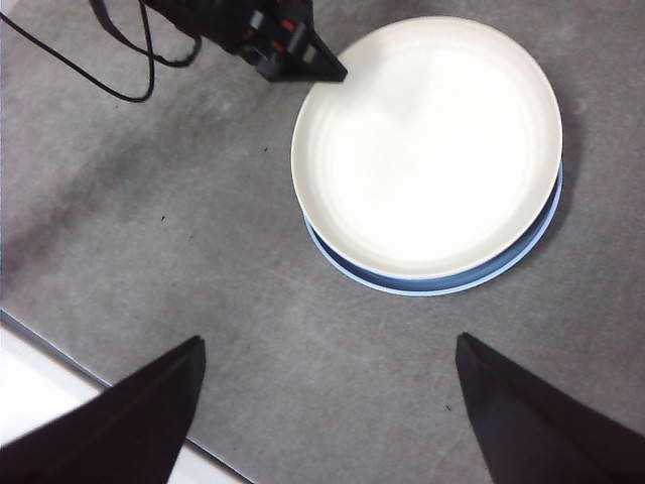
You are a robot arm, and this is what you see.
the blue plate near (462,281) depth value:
326 millimeters.
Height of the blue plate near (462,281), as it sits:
27 millimeters.
